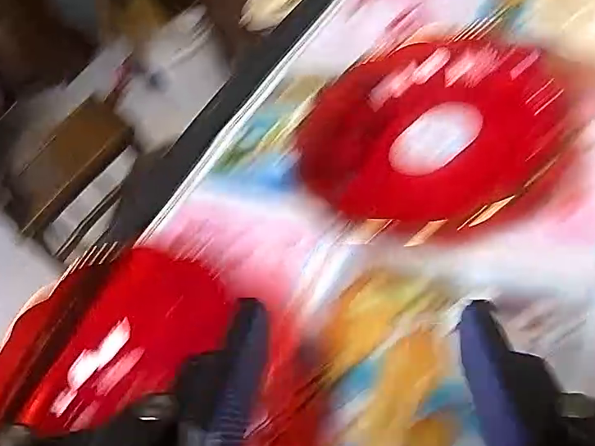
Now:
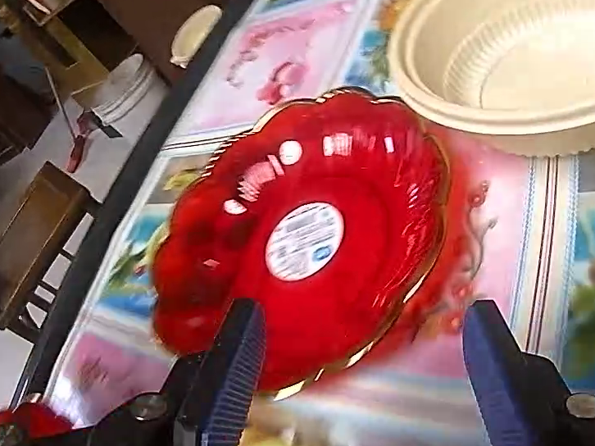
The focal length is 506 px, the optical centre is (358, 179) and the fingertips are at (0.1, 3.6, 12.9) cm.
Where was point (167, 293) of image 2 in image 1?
[305, 161]
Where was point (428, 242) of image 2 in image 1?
[546, 145]
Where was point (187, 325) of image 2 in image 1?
[330, 183]
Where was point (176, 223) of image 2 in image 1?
[312, 113]
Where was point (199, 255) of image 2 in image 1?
[335, 138]
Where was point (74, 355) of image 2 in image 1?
[173, 219]
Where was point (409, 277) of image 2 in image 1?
[528, 169]
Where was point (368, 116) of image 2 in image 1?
[499, 51]
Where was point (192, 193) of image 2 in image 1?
[332, 87]
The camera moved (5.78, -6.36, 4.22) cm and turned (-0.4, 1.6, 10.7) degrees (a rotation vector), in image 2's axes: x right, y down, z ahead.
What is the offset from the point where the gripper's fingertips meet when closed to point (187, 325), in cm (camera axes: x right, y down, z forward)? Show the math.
Match in image 1: (330, 183)
Lens distortion: too large to triangulate
Estimated depth ≈ 22.2 cm
Right of the camera ≈ -8.1 cm
Down from the camera ≈ 6.9 cm
From the fingertips = (right, down, depth) - fingertips = (-8.1, 6.9, 22.2) - (0.1, 3.6, 12.9) = (-8.2, 3.3, 9.3) cm
Between the fingers? no
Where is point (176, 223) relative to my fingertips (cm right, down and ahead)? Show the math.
Match in image 1: (312, 113)
Lens distortion: too large to triangulate
Estimated depth ≈ 27.0 cm
Right of the camera ≈ -10.2 cm
Down from the camera ≈ 2.5 cm
From the fingertips = (right, down, depth) - fingertips = (-10.2, 2.5, 27.0) - (0.1, 3.6, 12.9) = (-10.3, -1.1, 14.1) cm
Between the fingers? no
